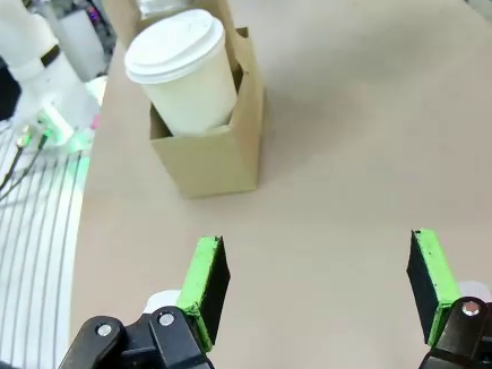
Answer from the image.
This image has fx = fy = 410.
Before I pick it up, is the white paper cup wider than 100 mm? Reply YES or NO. NO
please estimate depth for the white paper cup 314 mm
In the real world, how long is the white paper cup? 108 mm
